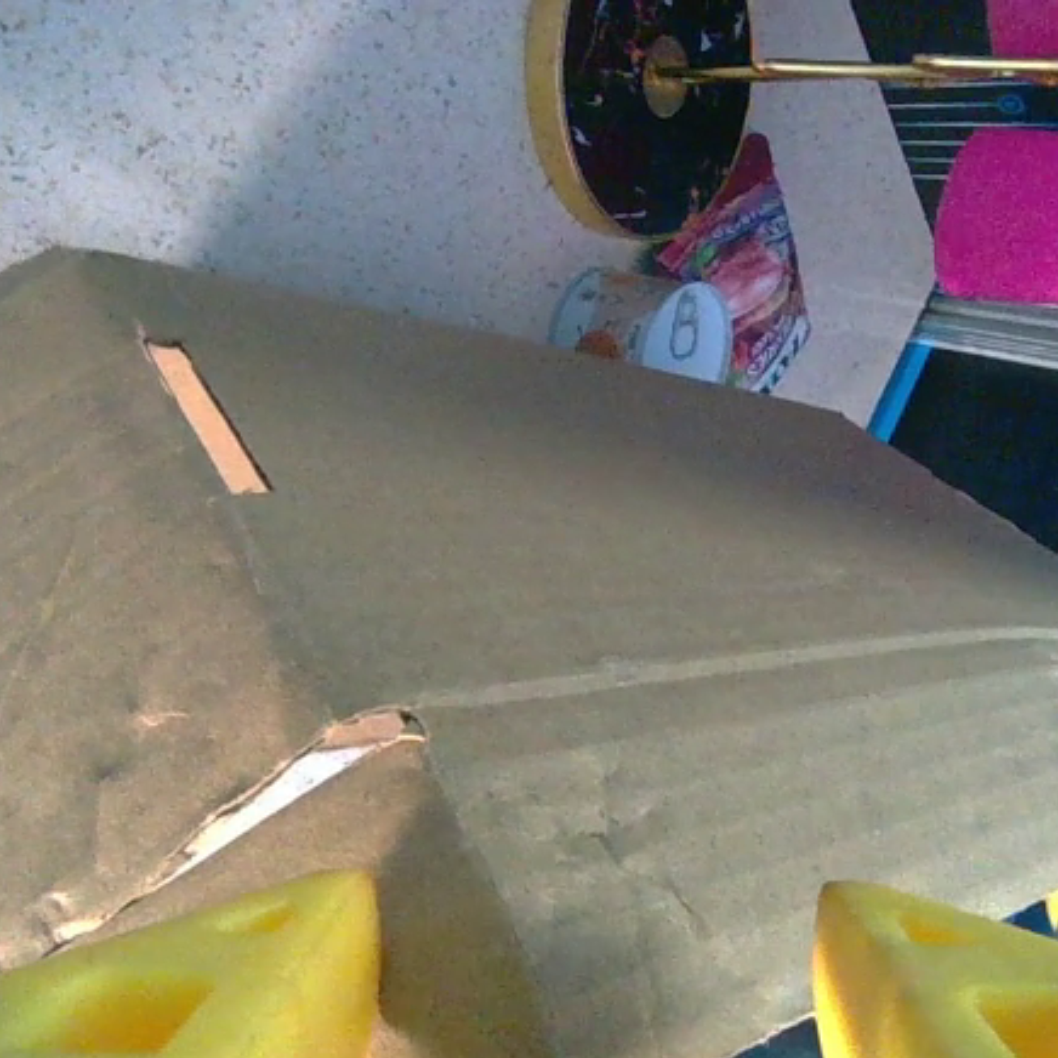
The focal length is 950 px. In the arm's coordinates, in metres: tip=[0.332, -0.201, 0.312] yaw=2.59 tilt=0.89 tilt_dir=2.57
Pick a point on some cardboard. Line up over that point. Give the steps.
Cardboard: at (717, 666)
Where the gripper would land: (597, 928)
Error right in the image: about 0.047 m
Error up in the image: about 0.000 m
Image right, in the arm's axes = (cos(yaw), sin(yaw)) = (cos(2.59), sin(2.59)) = (-0.852, 0.524)
Image up, in the arm's axes = (-sin(yaw), cos(yaw)) = (-0.524, -0.852)
Move = error right * image right + error up * image up = 0.047 * (-0.852, 0.524) + 0.000 * (-0.524, -0.852) = (-0.040, 0.025) m
Target = tip + move = (0.332, -0.201) + (-0.040, 0.025) = (0.292, -0.176) m
Distance to move = sqrt((-0.040)^2 + 0.025^2) = 0.047 m
Already lined up (within 0.02 m)? 0.047 >= 0.02, so no
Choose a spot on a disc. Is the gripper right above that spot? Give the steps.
Disc: at (636, 151)
Where the gripper would land: (597, 928)
Error right in the image: about 0.353 m
Error up in the image: about 0.043 m
Image right, in the arm's axes = (cos(yaw), sin(yaw)) = (cos(2.59), sin(2.59)) = (-0.852, 0.524)
Image up, in the arm's axes = (-sin(yaw), cos(yaw)) = (-0.524, -0.852)
Move = error right * image right + error up * image up = 0.353 * (-0.852, 0.524) + 0.043 * (-0.524, -0.852) = (-0.323, 0.148) m
Target = tip + move = (0.332, -0.201) + (-0.323, 0.148) = (0.009, -0.053) m
Distance to move = sqrt((-0.323)^2 + 0.148^2) = 0.355 m
Lined up (within 0.02 m)? 0.355 >= 0.02, so no
